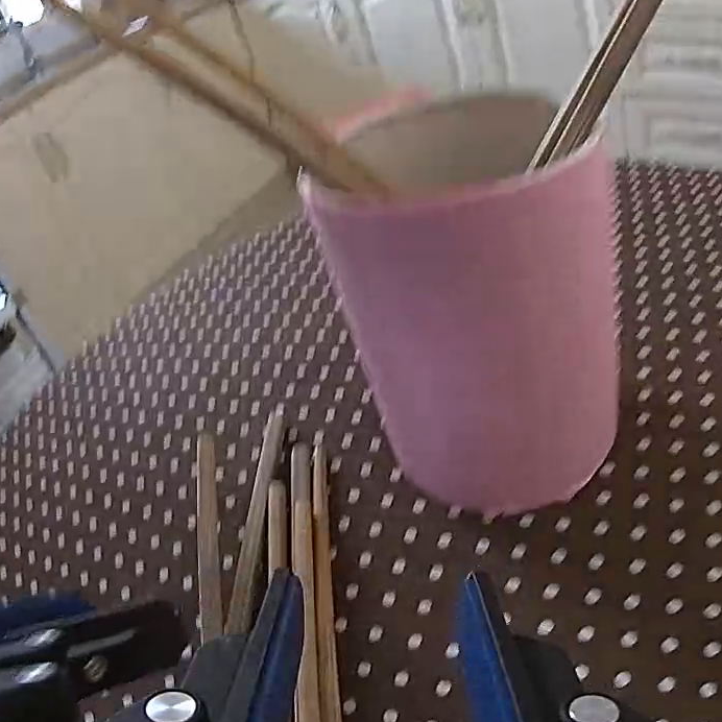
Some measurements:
Seen through the front of a slide of this image, which side holds the pink cup, left or right? Right
If the robot kept only the right half of the image, would the pink cup still be visible? Yes
